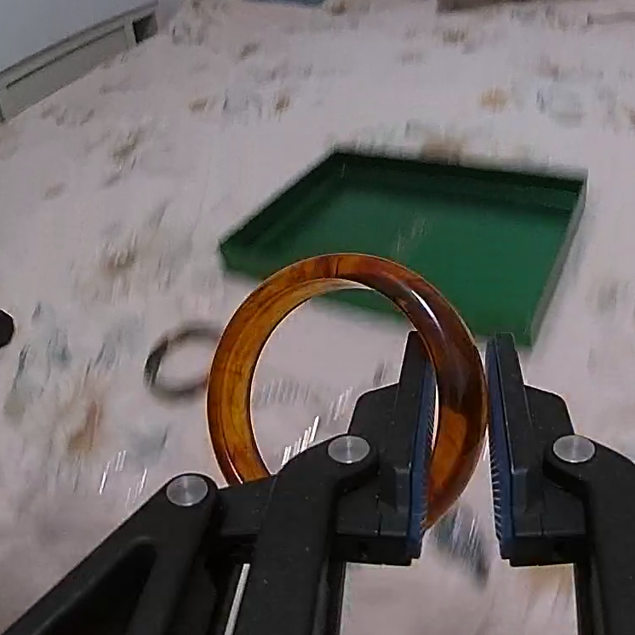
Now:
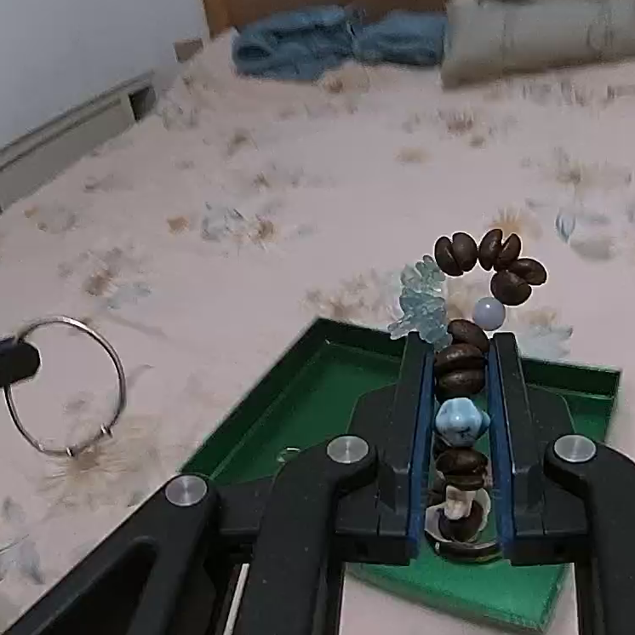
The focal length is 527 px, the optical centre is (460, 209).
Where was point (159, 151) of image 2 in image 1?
[171, 61]
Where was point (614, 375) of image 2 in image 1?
[582, 181]
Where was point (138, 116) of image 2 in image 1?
[141, 38]
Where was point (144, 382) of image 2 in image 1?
[177, 208]
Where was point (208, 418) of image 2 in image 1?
[239, 224]
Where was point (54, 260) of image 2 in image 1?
[77, 142]
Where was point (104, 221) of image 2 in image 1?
[123, 112]
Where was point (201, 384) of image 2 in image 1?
[231, 203]
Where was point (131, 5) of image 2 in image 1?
out of view
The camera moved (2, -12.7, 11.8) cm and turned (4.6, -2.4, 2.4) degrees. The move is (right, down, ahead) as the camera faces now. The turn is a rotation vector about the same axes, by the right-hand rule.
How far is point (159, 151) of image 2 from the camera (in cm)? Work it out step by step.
Match in image 1: (171, 61)
Lens distortion: too large to triangulate
Estimated depth ~ 121.9 cm
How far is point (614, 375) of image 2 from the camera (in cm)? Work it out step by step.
Match in image 1: (582, 181)
Lens distortion: too large to triangulate
Estimated depth ~ 39.7 cm
